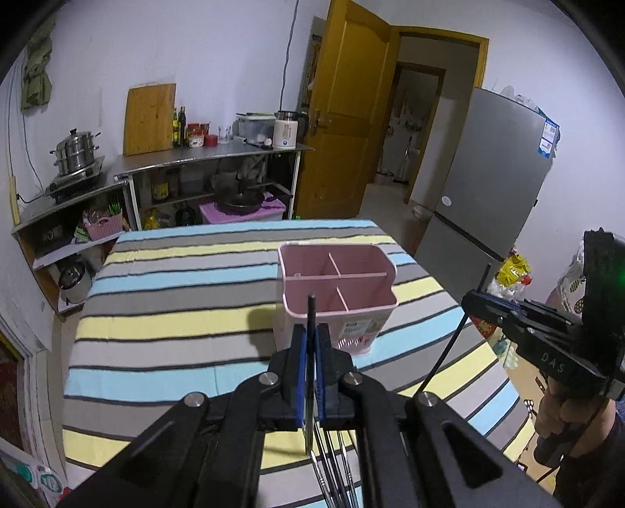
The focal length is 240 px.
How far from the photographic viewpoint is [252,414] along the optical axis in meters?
0.063

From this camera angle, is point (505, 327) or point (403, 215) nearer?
point (505, 327)

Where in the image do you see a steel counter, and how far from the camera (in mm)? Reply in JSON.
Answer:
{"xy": [211, 156], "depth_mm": 1046}

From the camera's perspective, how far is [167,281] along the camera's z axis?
1.258 feet

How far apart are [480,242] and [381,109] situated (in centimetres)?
141.8

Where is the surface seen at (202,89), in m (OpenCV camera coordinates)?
(-0.675, -1.132, 1.098)

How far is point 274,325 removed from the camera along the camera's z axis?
35.7cm

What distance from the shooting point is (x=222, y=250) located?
0.495 meters

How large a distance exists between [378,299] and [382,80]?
2013 millimetres

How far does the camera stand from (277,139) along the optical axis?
4.163 ft

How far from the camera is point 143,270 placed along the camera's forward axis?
0.393 meters

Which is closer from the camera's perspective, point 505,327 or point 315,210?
point 505,327

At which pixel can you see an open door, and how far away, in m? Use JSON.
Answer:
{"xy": [344, 117], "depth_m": 1.510}

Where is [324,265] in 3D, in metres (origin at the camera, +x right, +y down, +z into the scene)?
(0.022, -0.003, 0.333)

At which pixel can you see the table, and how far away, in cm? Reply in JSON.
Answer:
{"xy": [176, 304], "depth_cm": 35.2}

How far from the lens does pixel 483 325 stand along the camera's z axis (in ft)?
3.873

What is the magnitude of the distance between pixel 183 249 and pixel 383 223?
220.7 centimetres

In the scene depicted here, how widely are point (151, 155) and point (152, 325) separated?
1.198m

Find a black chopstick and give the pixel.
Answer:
(311, 312)

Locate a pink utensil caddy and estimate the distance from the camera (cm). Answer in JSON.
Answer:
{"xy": [336, 289], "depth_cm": 30.0}

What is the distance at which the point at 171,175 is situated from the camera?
4.048 ft

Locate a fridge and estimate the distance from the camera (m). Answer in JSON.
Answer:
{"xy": [496, 187], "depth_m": 0.839}

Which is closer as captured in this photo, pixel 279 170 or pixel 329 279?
pixel 329 279
